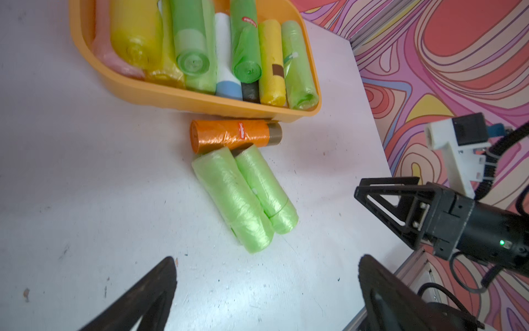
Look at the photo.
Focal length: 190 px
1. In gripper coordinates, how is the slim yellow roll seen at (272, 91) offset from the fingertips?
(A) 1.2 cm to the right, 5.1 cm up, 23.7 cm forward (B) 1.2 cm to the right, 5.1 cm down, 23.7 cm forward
(A)
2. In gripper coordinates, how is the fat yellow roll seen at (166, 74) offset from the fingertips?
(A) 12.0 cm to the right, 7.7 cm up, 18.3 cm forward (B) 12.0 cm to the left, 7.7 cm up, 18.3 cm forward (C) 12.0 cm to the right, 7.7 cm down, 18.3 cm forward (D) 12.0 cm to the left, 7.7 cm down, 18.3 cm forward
(B)
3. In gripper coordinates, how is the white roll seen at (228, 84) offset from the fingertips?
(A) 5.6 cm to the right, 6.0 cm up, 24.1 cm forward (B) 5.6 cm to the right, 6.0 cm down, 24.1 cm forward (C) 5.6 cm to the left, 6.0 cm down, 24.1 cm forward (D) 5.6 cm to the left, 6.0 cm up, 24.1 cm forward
(D)
